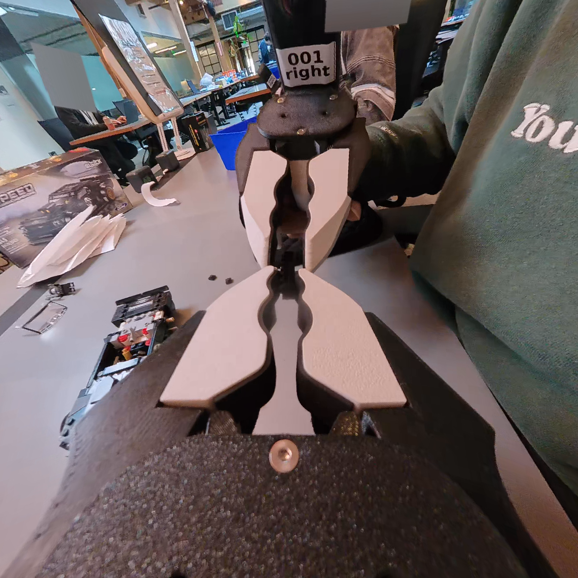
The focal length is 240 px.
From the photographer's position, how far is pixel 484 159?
0.555 feet

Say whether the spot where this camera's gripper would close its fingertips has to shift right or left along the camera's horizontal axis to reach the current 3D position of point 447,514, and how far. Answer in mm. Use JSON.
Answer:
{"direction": "right", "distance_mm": 29}

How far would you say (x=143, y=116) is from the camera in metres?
3.124

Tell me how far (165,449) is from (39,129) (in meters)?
7.117

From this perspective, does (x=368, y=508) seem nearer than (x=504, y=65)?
Yes

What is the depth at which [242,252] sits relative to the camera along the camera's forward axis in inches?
14.72

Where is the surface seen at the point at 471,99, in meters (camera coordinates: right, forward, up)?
(0.157, 0.209, 0.164)

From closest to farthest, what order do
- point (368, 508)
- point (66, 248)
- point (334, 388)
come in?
point (368, 508) → point (334, 388) → point (66, 248)

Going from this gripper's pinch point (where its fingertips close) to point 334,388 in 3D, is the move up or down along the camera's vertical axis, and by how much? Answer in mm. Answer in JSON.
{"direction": "down", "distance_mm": 37}

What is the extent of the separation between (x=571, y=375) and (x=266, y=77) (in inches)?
11.16

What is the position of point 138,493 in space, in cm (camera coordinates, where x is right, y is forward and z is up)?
(-2.7, 4.4, -3.7)

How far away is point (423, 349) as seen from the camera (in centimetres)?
20.3

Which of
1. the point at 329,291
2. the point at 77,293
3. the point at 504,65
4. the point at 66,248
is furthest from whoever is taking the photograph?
the point at 66,248

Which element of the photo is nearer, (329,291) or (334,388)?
(334,388)

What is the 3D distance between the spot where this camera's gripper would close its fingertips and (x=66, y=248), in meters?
0.496

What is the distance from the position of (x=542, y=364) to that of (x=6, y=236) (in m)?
0.767

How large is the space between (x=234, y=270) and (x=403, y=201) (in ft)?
0.986

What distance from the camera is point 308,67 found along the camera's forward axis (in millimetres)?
165

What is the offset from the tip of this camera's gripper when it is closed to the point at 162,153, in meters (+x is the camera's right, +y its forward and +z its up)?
(-0.471, 0.760, 0.493)

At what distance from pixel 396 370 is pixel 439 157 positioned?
31.4 centimetres

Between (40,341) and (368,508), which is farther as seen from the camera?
(40,341)

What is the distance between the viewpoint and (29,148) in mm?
4329

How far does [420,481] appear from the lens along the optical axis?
4.6 cm

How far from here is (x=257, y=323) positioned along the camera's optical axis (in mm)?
88

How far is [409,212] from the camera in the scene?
0.412 metres

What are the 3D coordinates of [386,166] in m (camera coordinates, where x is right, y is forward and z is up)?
(0.108, 0.271, 0.137)

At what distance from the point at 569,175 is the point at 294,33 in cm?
16.5
